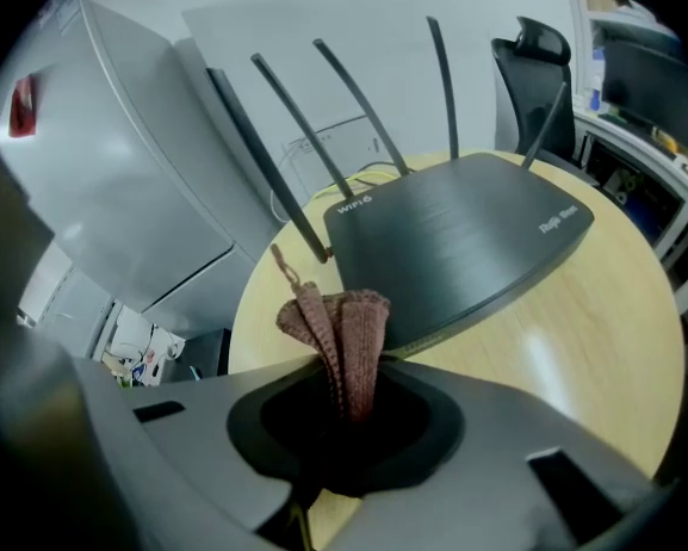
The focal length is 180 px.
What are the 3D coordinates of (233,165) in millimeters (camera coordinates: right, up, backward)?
(-468, 455, -612)

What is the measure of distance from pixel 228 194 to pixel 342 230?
537mm

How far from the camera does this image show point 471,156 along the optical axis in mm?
184

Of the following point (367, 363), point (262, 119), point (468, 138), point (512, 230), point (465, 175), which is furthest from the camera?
point (468, 138)

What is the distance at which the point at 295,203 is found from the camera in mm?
142

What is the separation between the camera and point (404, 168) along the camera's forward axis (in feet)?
0.662

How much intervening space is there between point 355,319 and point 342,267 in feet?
0.201

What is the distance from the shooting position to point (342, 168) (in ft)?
1.835

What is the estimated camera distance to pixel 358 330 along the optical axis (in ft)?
0.294

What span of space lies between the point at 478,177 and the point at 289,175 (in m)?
0.588

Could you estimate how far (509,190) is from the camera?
132mm

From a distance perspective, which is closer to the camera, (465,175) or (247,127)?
(247,127)

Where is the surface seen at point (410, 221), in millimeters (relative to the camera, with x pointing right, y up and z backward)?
(59, 48, -150)

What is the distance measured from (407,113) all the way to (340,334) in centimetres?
66.7

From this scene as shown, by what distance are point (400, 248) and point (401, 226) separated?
0.087ft

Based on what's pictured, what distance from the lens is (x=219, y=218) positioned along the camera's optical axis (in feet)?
1.304

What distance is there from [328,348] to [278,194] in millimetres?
120

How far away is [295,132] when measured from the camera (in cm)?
45.5

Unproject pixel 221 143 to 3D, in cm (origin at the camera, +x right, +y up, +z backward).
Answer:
(-51.4, 53.6, -55.6)

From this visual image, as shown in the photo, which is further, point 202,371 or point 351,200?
point 202,371

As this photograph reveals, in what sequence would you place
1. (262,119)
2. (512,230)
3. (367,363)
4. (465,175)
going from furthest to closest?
(262,119) → (465,175) → (512,230) → (367,363)

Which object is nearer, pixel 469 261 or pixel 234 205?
pixel 469 261

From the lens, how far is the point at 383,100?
15.64 inches
